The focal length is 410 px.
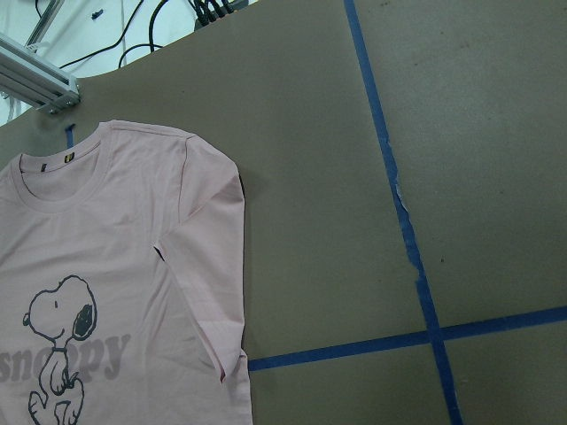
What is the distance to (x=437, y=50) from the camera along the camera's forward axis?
388mm

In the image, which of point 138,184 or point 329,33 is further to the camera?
point 138,184

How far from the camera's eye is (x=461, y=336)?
326mm

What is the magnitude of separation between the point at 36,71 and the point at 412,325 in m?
0.511

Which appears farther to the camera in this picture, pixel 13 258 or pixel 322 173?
pixel 13 258

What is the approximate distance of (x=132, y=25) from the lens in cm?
72.8

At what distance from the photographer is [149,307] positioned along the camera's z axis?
446 mm

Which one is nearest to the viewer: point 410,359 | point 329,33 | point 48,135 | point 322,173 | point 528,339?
point 528,339

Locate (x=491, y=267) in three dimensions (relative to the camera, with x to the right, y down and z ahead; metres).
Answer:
(0.166, 0.046, 0.329)

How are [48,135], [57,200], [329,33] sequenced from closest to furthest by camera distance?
[329,33] → [57,200] → [48,135]

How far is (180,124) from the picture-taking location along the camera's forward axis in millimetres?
491

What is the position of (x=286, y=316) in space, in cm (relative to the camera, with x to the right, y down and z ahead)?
(0.2, 9.9, 38.5)

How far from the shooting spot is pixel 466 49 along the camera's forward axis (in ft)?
1.240

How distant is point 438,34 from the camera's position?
1.286 feet

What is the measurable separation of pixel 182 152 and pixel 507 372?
382 mm

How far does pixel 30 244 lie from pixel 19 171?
0.118 meters

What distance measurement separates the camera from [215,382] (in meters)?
0.397

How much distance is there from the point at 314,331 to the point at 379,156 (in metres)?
0.173

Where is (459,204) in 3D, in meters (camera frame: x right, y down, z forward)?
(0.149, -0.005, 0.349)

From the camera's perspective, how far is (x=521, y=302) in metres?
0.315

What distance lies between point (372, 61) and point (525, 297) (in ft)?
0.842

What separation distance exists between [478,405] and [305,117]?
29.9 centimetres

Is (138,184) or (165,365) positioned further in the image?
(138,184)
